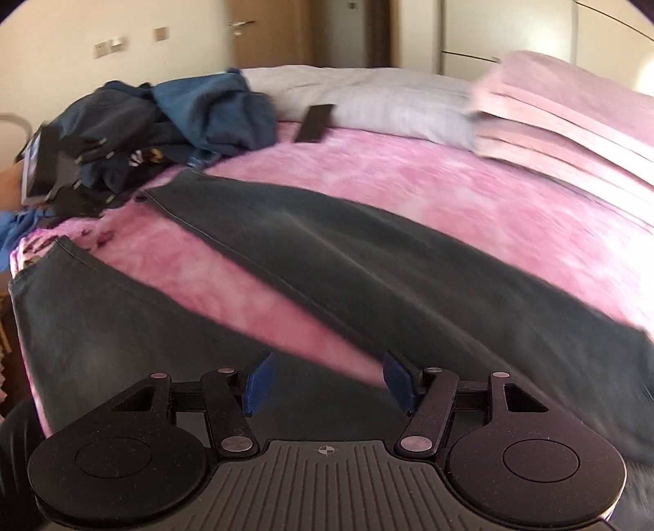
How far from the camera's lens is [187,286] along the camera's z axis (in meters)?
0.298

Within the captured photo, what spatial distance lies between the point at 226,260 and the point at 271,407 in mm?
187

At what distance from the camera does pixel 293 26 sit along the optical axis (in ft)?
5.544

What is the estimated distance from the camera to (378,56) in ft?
8.771

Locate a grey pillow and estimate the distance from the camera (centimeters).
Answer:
(388, 102), 61.5 centimeters

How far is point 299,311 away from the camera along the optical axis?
0.884 ft

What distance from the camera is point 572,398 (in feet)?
0.561

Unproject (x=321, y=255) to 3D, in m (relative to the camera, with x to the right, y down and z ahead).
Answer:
(-0.001, -0.029, 0.318)

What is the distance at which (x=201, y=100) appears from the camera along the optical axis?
489mm

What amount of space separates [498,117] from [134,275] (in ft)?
2.233

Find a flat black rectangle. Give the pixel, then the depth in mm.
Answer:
(315,123), 651 mm

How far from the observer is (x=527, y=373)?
20.1 cm

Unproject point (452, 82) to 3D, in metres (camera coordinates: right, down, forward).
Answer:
(0.421, -0.649, 0.763)

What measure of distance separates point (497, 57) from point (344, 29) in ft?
6.807

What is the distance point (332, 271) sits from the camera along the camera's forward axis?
0.298 m

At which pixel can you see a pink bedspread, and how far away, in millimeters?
(429, 184), 457 millimeters

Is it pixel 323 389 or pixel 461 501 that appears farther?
pixel 323 389

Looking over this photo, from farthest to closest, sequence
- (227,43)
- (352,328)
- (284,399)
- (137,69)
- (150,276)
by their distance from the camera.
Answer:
(227,43), (137,69), (150,276), (352,328), (284,399)

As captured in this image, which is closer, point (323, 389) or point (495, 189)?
point (323, 389)

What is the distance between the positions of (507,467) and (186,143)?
71.1cm
